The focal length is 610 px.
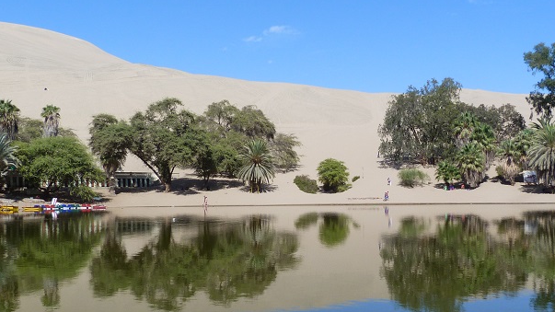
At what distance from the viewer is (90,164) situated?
6093cm

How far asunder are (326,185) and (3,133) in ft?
107

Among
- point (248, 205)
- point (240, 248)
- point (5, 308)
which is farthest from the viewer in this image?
point (248, 205)

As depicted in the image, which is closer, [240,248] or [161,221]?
[240,248]

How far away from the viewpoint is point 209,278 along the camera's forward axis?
1952 centimetres

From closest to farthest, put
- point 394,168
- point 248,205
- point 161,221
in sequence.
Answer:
point 161,221, point 248,205, point 394,168

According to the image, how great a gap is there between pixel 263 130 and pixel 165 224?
34.5 metres

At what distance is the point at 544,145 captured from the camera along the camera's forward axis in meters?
60.2

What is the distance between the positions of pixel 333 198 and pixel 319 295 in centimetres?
4859

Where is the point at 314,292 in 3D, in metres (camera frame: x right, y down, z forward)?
(1.05, 3.87, 17.16)

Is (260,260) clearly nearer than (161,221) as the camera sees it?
Yes

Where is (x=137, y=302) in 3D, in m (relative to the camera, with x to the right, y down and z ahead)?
(-3.64, 3.83, 16.11)

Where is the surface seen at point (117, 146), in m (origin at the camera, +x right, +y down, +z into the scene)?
(-16.40, -0.91, 64.09)

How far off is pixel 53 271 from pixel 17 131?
49.1 metres

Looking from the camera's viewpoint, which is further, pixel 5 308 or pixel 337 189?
pixel 337 189

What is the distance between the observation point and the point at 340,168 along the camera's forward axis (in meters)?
66.9

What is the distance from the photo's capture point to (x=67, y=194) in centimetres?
6554

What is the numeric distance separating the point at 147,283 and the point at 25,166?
46.8m

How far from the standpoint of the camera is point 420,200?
62.3 m

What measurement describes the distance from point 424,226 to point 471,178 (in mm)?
28675

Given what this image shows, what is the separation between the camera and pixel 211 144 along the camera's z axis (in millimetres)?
64013

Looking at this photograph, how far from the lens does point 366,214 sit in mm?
48259

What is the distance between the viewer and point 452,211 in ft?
167
